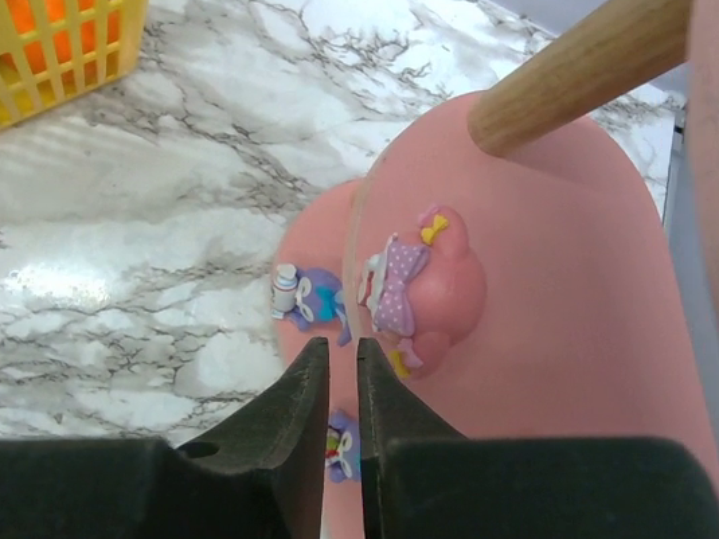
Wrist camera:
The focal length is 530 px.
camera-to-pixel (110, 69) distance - 0.350 m
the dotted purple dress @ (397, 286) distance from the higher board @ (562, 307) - 0.119 m
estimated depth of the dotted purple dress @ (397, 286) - 0.168 m
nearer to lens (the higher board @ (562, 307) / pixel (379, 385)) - pixel (379, 385)
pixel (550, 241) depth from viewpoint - 0.252 m
